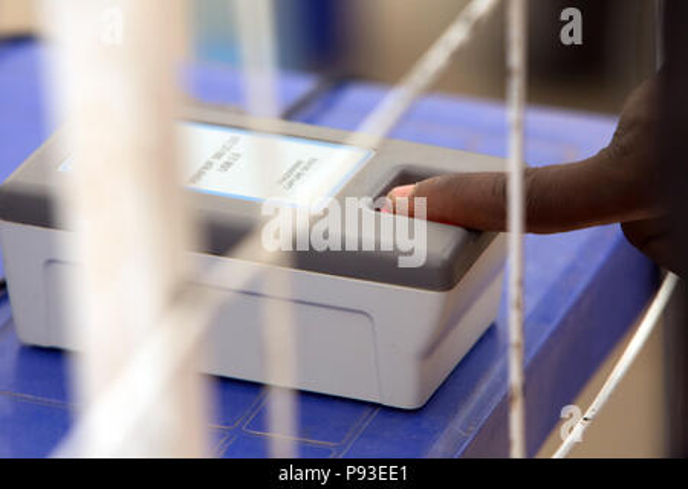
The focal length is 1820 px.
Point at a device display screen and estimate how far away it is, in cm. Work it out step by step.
Location: (262, 165)
Edges: (69, 159), (353, 171)
Apparent size = sqrt((353 - 69)^2 + (171 - 159)^2) = 284 px
True size: about 9.3 cm
Depth = focal length * true size / apparent size = 1820 * 9.3 / 284 = 59.6 cm
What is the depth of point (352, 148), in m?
0.613
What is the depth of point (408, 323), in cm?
56.4
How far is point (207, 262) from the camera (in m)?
0.578
